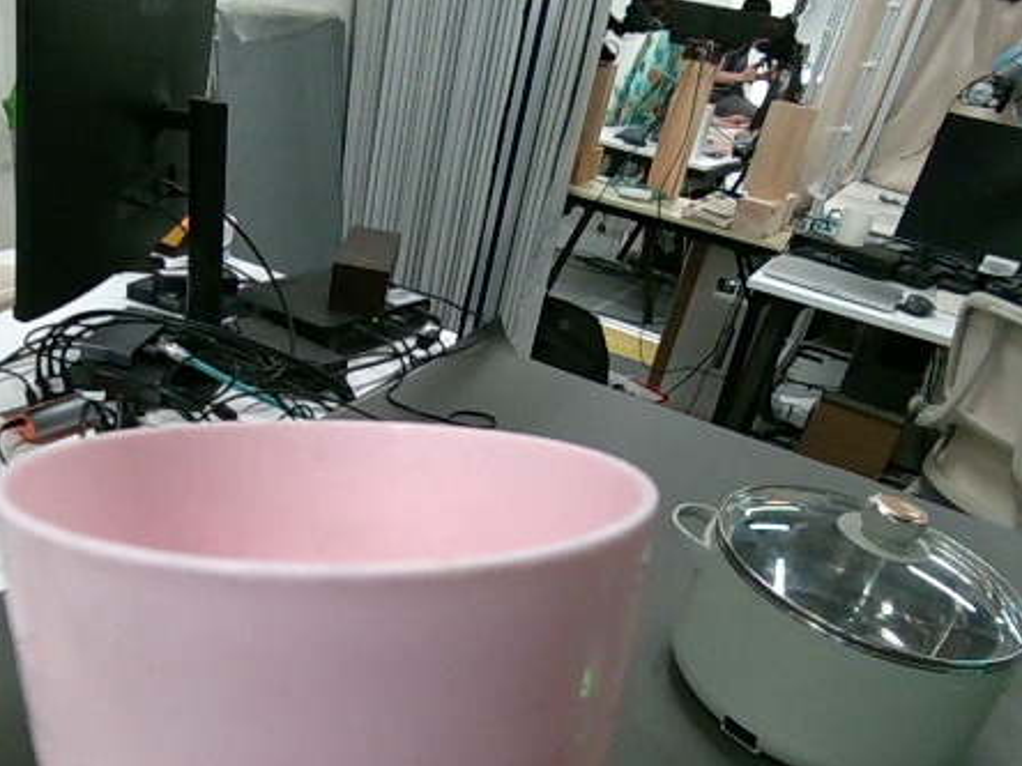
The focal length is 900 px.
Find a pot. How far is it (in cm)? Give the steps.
Location: (857, 633)
Edge pixels: (730, 494), (956, 764)
Apparent size = sqrt((956 - 730)**2 + (764 - 494)**2) = 352 px
Actual size ~ 25.8 cm
Depth = focal length * actual size / apparent size = 900 * 25.8 / 352 = 66.0 cm
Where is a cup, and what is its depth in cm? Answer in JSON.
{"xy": [323, 714], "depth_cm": 7.7}
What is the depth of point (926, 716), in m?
0.62
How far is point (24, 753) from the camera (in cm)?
57.9
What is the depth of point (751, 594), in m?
0.65
